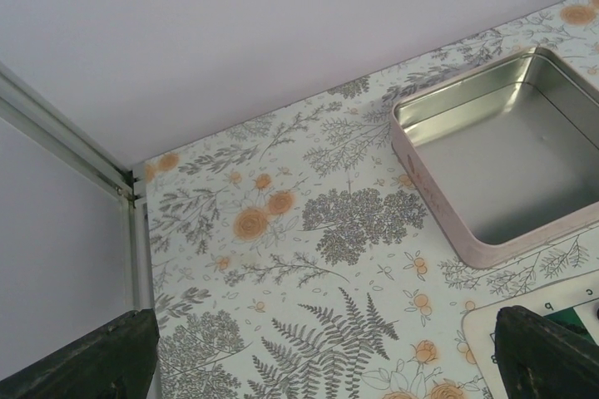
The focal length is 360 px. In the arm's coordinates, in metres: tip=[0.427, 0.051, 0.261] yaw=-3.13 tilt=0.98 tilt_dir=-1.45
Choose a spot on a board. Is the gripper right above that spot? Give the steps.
Board: at (566, 301)
Spot straight below the gripper: (377, 384)
Offset right in the picture: about 0.168 m
Offset up in the picture: about 0.059 m
Picture right, in the arm's axes = (cos(yaw), sin(yaw)) = (cos(-3.13), sin(-3.13)) = (-1.000, -0.012)
Picture up, in the arm's axes = (-sin(yaw), cos(yaw)) = (0.012, -1.000)
Move = offset right * picture right + offset up * picture up = 0.168 * (-1.000, -0.012) + 0.059 * (0.012, -1.000) = (-0.167, -0.061) m
New position = tip + move = (0.427, 0.051) + (-0.167, -0.061) = (0.260, -0.010) m
Length of the move = sqrt((-0.167)^2 + (-0.061)^2) = 0.178 m
Lined up (within 0.02 m)? 0.178 >= 0.02, so no
